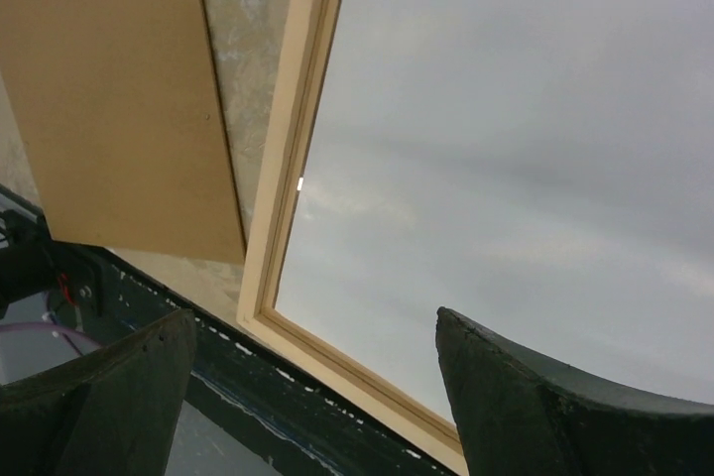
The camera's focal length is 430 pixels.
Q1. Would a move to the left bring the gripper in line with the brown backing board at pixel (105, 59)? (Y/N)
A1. Y

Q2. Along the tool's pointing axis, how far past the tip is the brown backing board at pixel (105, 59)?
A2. ~25.7 centimetres

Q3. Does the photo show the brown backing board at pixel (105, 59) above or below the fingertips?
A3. above

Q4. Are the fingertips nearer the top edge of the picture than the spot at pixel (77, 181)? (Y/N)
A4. N

